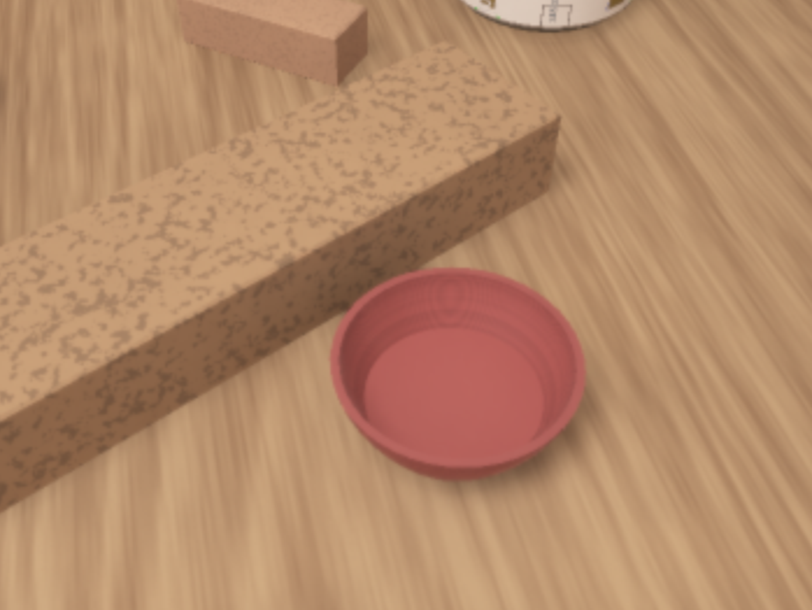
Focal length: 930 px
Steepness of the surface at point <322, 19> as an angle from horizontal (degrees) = 1
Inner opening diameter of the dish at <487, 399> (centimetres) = 5.6
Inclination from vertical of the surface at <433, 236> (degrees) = 0
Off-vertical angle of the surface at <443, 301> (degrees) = 23
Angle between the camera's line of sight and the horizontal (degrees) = 48
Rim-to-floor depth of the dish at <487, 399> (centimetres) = 1.5
